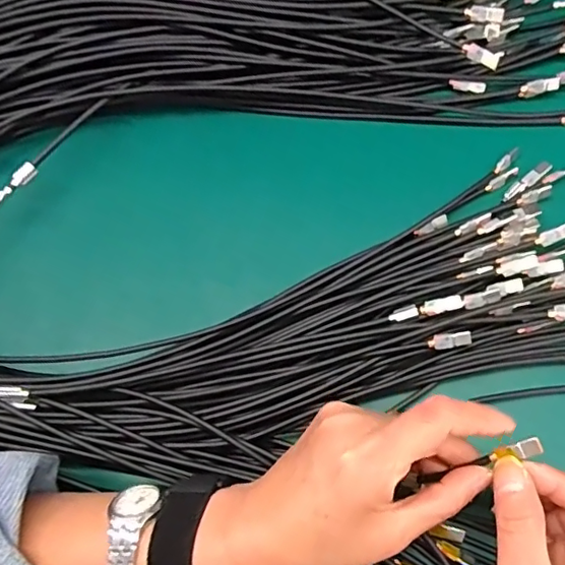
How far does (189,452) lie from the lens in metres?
0.315

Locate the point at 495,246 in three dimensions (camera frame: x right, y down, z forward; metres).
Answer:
(0.128, -0.021, 0.332)

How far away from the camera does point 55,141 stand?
41.3 cm

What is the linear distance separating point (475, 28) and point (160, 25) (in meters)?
0.211

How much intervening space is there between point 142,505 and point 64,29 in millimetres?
326

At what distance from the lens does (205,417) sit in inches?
12.67

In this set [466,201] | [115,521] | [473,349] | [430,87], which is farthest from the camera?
[430,87]

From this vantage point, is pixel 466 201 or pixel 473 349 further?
pixel 466 201

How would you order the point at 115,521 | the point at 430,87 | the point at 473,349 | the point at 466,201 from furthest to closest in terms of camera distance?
the point at 430,87 → the point at 466,201 → the point at 473,349 → the point at 115,521

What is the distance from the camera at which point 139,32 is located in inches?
16.74

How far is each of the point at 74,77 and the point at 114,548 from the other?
0.305 metres

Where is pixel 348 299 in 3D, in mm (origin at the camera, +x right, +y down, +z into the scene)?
(39, 11, 334)

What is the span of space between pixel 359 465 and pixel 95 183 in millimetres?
284

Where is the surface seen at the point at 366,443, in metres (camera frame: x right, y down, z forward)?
(0.033, 0.064, 0.219)

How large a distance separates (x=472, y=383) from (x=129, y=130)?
10.96 inches

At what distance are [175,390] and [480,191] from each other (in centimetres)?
22.1

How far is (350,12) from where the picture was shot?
1.296 ft

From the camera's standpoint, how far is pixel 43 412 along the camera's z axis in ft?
1.074

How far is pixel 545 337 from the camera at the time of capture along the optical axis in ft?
1.029

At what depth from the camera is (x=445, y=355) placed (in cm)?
31.5

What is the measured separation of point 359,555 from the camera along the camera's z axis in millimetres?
229

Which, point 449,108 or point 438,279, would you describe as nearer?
point 438,279
